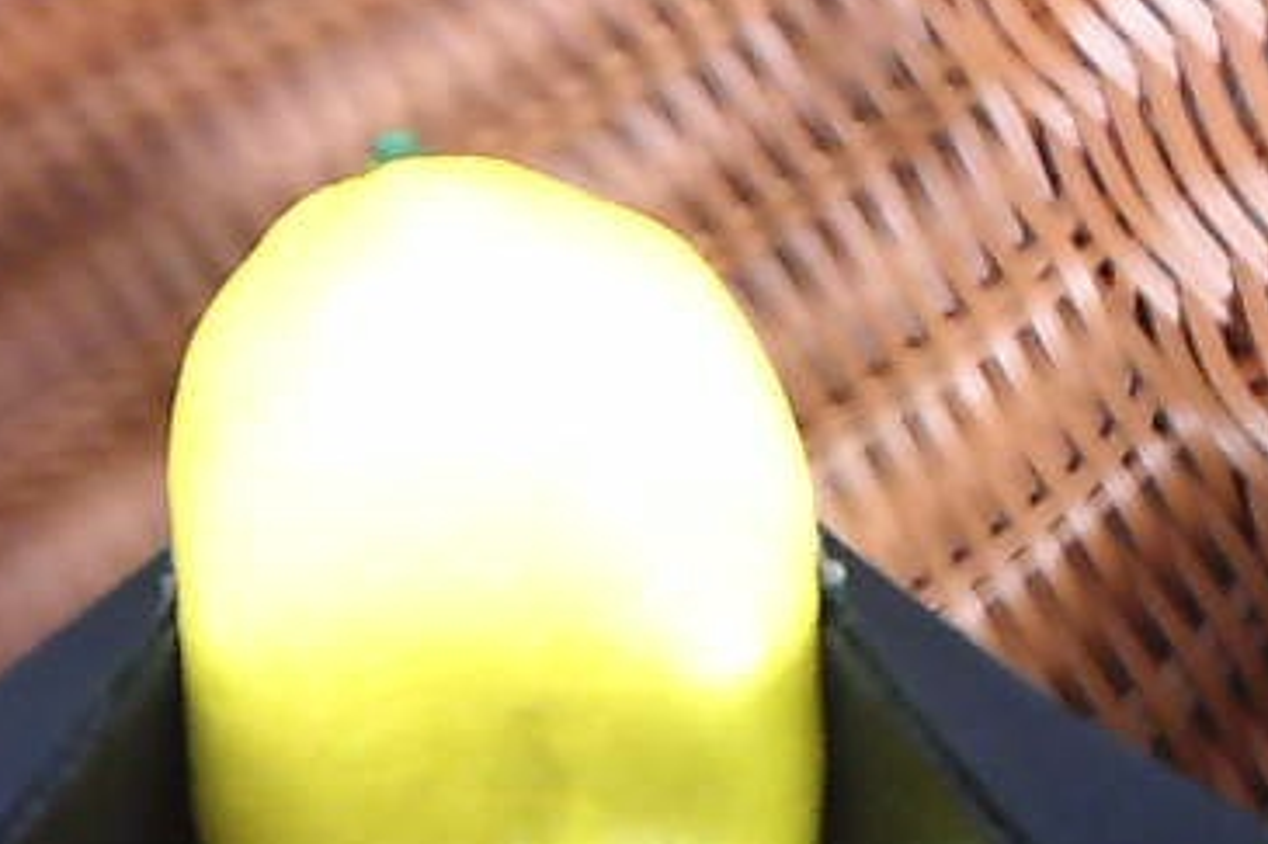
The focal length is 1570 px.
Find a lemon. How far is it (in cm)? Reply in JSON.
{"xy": [495, 501], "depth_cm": 9.5}
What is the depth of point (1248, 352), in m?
0.16
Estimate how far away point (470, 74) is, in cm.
17.8
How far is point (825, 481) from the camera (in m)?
0.18
